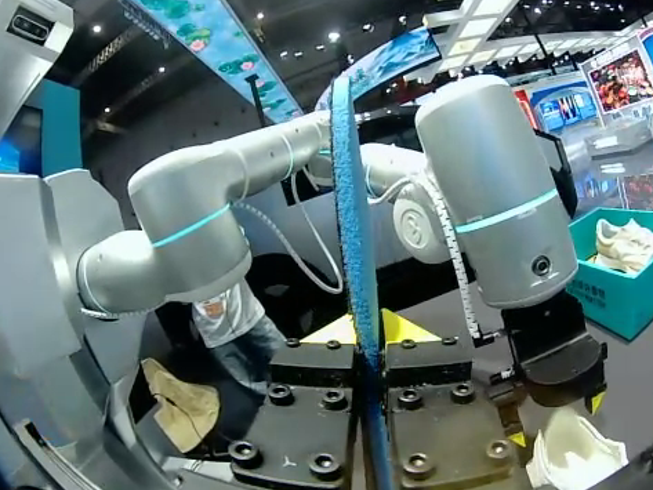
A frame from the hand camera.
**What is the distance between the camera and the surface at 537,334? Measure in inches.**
That's 7.5 inches.

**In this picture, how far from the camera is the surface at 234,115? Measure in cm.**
It's about 634.7 centimeters away.

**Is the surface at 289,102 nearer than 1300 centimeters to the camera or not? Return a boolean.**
true

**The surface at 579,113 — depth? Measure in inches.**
177.2 inches.

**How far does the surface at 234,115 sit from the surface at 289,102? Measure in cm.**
Estimated: 141.5 centimeters.

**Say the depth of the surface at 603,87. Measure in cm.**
Maybe 369.1 centimeters.

